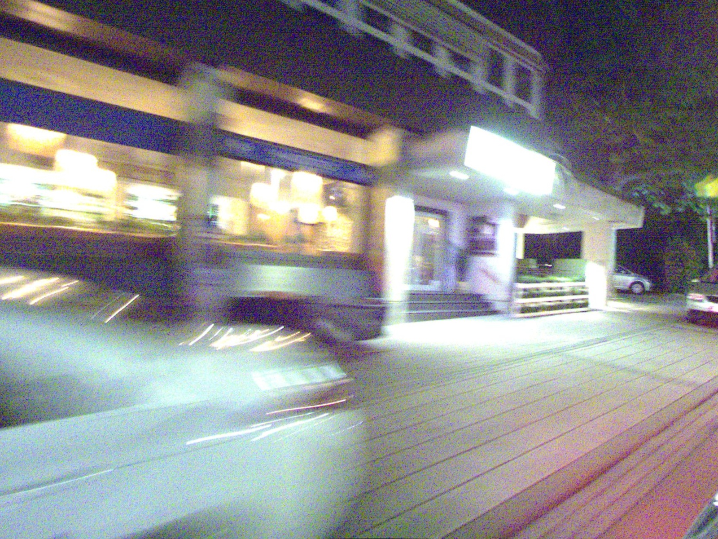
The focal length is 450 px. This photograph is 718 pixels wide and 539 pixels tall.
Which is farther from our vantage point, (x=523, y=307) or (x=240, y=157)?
(x=523, y=307)

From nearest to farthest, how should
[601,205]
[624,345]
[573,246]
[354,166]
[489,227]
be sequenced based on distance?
[624,345] < [354,166] < [489,227] < [601,205] < [573,246]

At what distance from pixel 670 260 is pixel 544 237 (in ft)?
43.6

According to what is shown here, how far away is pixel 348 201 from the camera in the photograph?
10174 millimetres

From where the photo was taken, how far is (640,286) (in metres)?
21.1

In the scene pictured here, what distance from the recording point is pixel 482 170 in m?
8.44

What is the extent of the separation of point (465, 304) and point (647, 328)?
3.96 meters

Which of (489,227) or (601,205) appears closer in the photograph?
(489,227)

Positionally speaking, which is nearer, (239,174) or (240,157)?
(240,157)

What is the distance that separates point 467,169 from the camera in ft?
27.5

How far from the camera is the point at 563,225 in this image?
16.6 meters

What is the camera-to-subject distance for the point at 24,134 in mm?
7442

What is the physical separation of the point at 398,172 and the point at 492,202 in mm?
3708

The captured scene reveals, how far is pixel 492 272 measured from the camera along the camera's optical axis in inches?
446

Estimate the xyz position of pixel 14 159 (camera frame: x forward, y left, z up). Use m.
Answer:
(12.16, 9.07, 2.80)

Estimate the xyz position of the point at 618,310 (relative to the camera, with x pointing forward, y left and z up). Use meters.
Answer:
(12.43, -7.43, -1.13)

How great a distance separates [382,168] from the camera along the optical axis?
30.0ft

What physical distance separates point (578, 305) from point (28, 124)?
12358mm

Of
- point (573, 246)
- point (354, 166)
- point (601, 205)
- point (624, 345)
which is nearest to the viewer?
point (624, 345)

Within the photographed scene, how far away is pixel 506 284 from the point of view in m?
11.1

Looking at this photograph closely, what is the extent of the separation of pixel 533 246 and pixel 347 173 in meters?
28.4

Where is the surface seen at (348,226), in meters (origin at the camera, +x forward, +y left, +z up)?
(10.17, 0.23, 0.94)

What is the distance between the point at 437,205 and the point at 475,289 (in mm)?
2368
